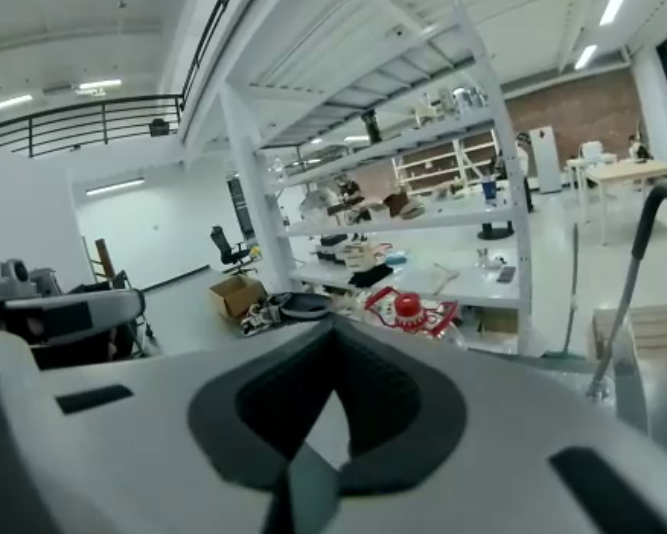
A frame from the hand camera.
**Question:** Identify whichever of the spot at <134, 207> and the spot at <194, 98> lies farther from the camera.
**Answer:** The spot at <134, 207>

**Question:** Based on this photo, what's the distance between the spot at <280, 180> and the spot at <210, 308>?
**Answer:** 1.88 meters

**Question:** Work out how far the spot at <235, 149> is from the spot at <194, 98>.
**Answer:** 1.28 meters

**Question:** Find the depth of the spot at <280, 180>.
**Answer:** 2.02 meters

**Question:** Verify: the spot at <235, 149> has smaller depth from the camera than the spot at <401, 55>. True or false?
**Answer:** False

